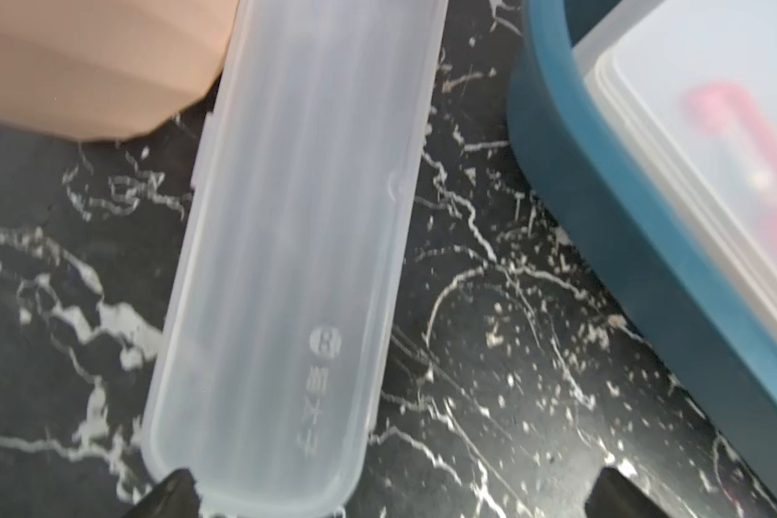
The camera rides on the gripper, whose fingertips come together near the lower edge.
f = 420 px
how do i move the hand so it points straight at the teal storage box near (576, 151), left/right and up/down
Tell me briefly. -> 3.8 centimeters right and 6.7 centimeters up.
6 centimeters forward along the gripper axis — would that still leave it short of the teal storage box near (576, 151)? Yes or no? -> No.
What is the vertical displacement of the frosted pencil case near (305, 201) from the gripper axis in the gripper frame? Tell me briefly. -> Estimate: 3.5 centimeters up.
